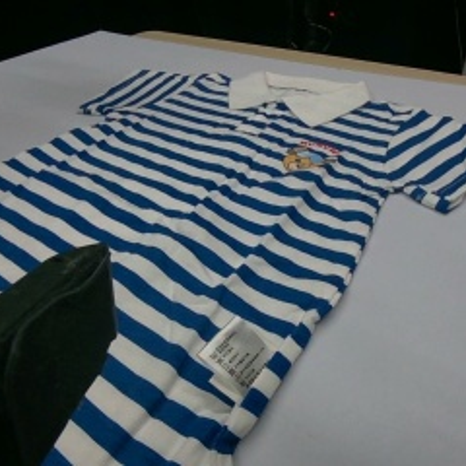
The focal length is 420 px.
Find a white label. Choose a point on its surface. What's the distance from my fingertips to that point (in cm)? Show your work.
Where the fingertips would meet: pixel (306, 264), depth ≈ 11.2 cm
White label: pixel (237, 354), depth ≈ 17.1 cm
Forward = object depth − fingertip depth = 17.1 − 11.2 = 5.9 cm
Right of the fingertips ≈ -2.3 cm
Down from the fingertips ≈ 4.1 cm
Straight-line distance = √(forward² + right² + down²) = √(5.9² + (-2.3)² + 4.1²) = 7.5 cm
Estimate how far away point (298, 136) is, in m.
0.340
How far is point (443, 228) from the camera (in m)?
0.247
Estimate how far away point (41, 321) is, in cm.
6.1
